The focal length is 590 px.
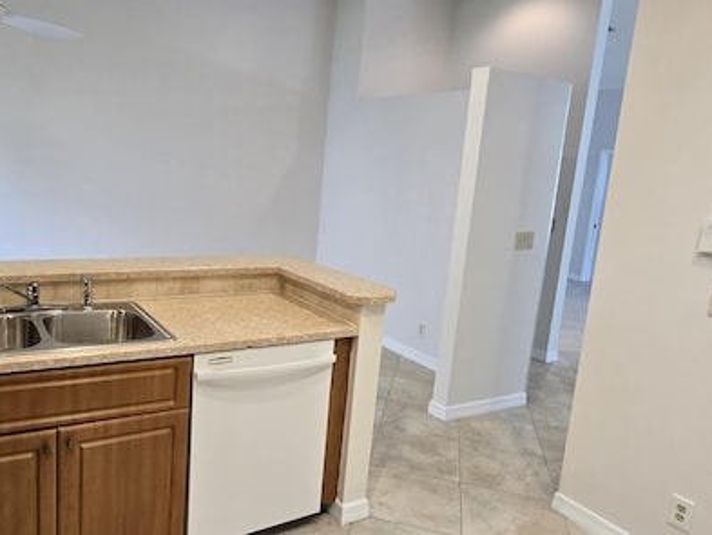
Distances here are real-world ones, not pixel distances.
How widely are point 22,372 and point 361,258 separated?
3.81m

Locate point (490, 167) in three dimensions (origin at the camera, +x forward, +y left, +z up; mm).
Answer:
(3459, -742, 562)

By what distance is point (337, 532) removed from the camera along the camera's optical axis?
2.38 m

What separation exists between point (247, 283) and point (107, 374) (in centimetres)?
96

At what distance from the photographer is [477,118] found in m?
3.38

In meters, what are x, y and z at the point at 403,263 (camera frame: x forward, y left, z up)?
(4.77, -0.36, 0.03)

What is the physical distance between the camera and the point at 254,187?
5476 mm

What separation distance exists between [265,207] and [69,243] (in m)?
1.80

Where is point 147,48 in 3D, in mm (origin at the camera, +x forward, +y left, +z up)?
(4663, 1698, 1785)

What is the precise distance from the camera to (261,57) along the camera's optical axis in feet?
17.2

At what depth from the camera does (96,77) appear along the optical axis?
4479 millimetres

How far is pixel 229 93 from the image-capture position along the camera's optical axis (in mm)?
5152

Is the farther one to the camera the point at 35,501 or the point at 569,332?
the point at 569,332

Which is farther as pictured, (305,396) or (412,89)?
(412,89)

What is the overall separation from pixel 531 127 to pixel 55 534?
3147 millimetres

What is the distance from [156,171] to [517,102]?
2.96m

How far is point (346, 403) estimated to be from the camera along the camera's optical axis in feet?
7.64

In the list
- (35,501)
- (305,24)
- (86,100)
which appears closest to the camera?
(35,501)

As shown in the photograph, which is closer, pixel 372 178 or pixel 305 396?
pixel 305 396

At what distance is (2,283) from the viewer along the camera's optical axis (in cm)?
203

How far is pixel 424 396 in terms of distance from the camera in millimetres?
3983

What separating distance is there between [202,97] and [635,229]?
12.5 ft

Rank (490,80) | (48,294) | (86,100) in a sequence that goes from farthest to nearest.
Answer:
(86,100) → (490,80) → (48,294)
